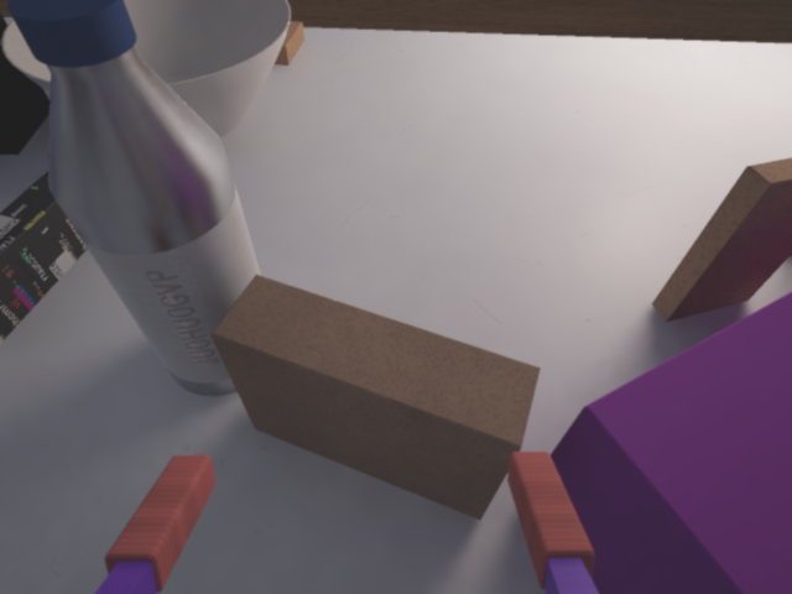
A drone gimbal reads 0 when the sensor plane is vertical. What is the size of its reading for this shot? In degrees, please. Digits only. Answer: 52
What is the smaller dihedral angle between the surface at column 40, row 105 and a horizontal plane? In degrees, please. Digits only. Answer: 90
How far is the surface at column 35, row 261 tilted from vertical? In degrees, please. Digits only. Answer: 0
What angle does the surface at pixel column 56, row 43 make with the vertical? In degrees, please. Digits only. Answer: 0
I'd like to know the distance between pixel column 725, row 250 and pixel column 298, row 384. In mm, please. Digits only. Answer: 227
